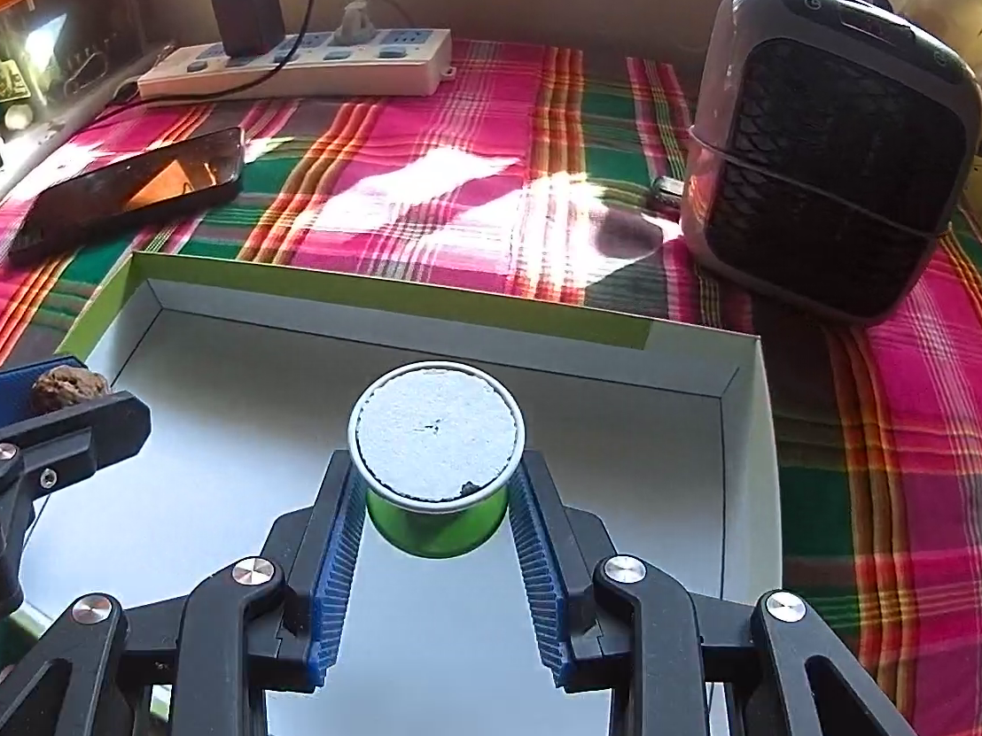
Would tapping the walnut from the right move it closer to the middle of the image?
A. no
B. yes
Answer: A
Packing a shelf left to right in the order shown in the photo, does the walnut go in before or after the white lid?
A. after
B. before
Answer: B
